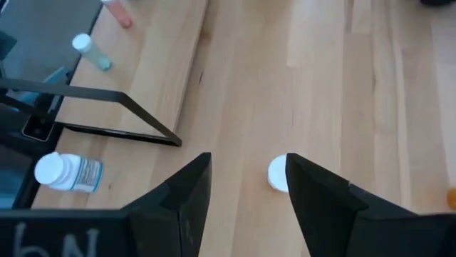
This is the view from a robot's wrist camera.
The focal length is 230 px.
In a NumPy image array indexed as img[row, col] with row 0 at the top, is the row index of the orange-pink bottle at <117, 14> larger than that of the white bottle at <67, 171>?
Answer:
no
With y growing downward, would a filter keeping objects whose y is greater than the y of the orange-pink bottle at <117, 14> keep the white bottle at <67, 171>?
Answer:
yes
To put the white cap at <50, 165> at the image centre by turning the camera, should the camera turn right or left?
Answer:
left
